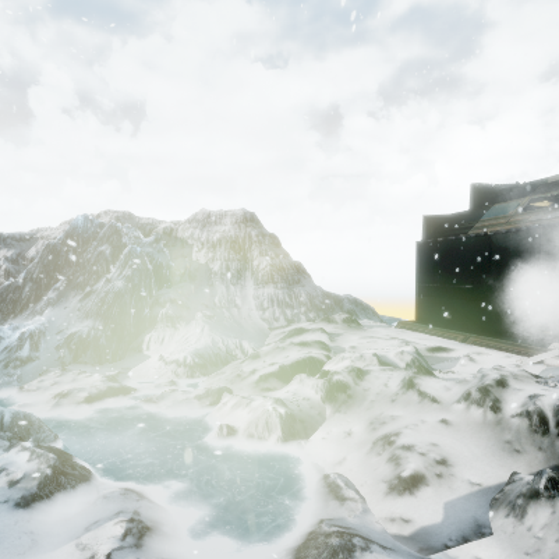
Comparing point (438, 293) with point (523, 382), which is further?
point (438, 293)

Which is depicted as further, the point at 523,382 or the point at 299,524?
the point at 523,382

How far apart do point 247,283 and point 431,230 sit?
6930 mm

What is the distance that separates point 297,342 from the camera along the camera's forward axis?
449 inches

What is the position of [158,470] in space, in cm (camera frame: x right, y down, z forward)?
(-188, 293, 673)

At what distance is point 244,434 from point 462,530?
3.71 metres

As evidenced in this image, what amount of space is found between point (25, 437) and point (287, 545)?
469cm

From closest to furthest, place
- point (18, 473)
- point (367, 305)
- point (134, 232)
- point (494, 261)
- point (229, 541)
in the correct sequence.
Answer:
1. point (229, 541)
2. point (18, 473)
3. point (494, 261)
4. point (134, 232)
5. point (367, 305)

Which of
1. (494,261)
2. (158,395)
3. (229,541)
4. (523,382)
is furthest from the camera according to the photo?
(494,261)

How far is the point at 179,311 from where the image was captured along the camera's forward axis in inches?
604

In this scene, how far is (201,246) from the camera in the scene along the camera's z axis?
19023 millimetres

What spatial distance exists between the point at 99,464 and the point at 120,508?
2.13 metres

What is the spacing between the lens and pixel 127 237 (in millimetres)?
18213

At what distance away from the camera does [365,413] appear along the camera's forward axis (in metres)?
7.43

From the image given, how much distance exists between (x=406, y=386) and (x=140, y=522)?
4.57 m

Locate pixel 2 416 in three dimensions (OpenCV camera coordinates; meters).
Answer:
(-4.37, 2.15, 6.70)

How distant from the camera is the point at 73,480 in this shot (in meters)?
5.58

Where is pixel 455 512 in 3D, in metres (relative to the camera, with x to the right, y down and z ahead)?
(1.85, 2.48, 4.92)

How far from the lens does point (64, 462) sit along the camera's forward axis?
5.71 meters

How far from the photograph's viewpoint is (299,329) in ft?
44.5

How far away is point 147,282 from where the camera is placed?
15.9m

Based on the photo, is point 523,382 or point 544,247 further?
point 544,247

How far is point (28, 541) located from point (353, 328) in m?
11.2
